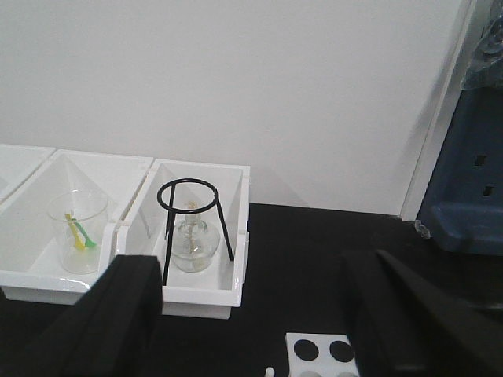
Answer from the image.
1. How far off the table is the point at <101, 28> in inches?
11.4
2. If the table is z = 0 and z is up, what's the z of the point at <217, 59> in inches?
10.2
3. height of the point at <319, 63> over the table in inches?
10.5
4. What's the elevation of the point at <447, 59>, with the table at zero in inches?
11.3
